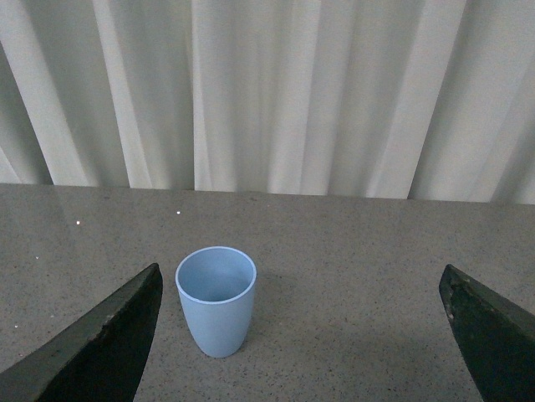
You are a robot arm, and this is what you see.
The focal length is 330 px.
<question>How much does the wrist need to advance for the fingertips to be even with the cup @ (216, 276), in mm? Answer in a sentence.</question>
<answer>For the fingertips to be even with the cup @ (216, 276), the arm must advance 216 mm.</answer>
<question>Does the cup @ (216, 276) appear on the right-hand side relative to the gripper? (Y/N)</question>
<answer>N</answer>
